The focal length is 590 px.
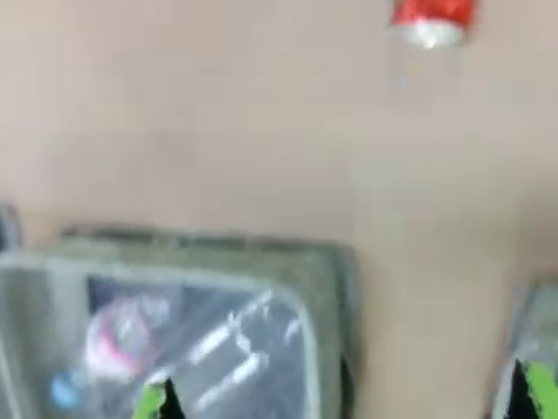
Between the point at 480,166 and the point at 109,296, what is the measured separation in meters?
0.339

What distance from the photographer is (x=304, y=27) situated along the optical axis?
436mm

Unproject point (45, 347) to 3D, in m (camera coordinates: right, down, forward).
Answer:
(-0.219, 0.124, 0.516)

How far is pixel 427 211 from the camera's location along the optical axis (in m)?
0.418

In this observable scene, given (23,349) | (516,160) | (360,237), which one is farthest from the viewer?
(23,349)

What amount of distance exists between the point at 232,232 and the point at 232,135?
77 mm

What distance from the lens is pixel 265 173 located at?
46.3 cm

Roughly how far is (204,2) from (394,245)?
0.807ft

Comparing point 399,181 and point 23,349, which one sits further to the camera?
point 23,349

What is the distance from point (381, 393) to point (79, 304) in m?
0.284

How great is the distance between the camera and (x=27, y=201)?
1.854 ft

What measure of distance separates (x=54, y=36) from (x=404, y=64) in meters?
0.331

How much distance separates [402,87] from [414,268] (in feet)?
0.431

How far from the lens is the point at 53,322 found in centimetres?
52.4

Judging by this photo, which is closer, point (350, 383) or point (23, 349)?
point (350, 383)

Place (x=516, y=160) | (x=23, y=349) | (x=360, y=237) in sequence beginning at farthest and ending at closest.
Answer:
1. (x=23, y=349)
2. (x=360, y=237)
3. (x=516, y=160)

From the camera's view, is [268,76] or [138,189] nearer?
[268,76]

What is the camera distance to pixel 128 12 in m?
0.494

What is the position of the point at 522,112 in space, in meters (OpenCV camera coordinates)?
(0.166, -0.068, 0.383)

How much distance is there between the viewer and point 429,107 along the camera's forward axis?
1.340 feet

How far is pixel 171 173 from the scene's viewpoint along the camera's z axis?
495 mm

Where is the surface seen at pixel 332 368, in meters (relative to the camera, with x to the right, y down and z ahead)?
(0.035, 0.107, 0.391)

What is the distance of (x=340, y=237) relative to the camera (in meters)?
0.445
